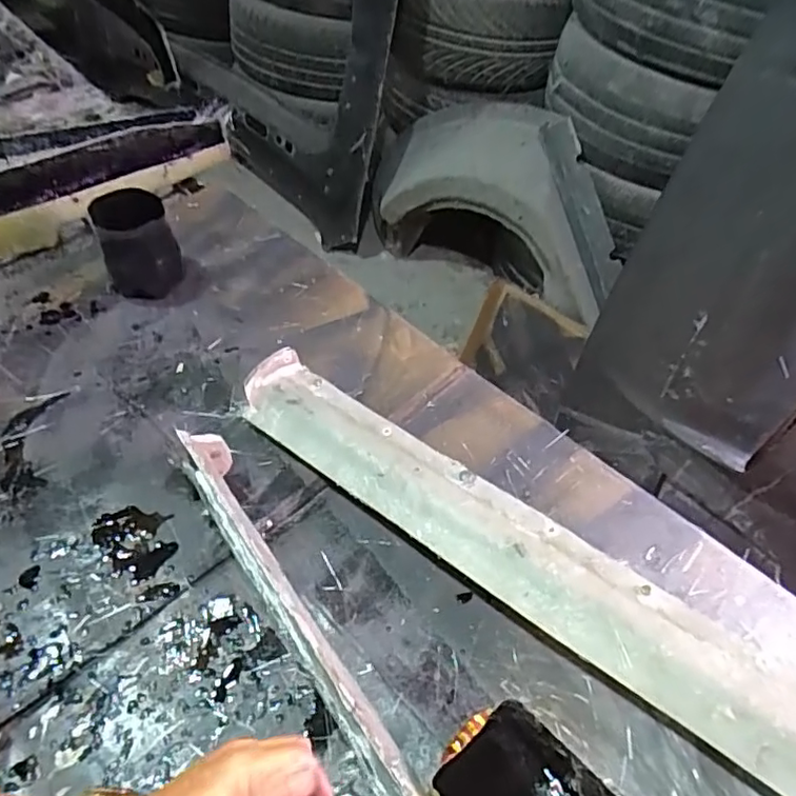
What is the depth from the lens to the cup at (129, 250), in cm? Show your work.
Edge pixels: (119, 189), (158, 299)
Real size across the view ≈ 16.4 cm
Size in the image = √((158 - 119)² + (299 - 189)²) = 117 px
Focal length ≈ 610 px
Depth = focal length · real size / size in the image = 610 · 16.4 / 117 = 85.5 cm
